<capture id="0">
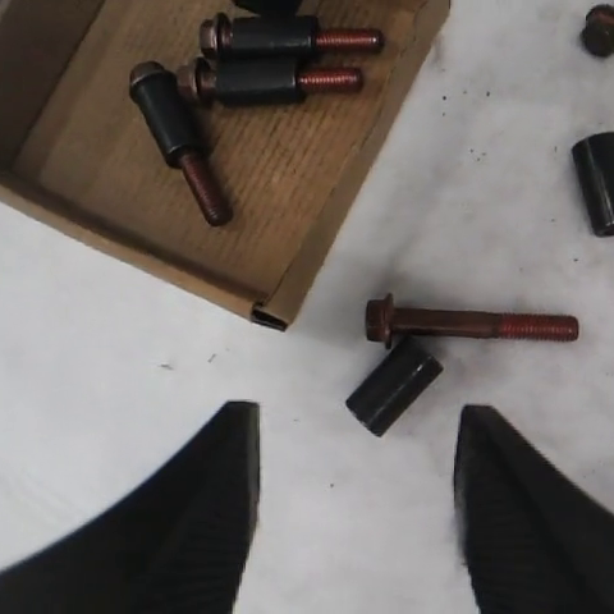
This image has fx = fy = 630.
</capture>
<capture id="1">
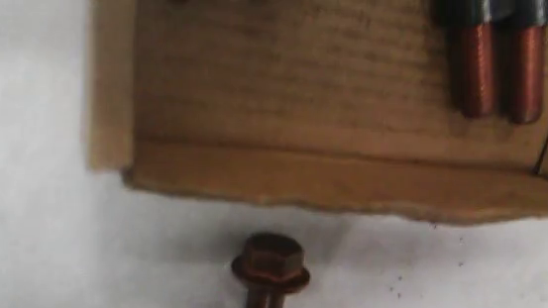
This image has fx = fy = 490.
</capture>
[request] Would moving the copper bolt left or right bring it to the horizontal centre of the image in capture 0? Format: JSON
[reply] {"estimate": "left"}
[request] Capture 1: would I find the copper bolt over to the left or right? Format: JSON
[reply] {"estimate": "right"}
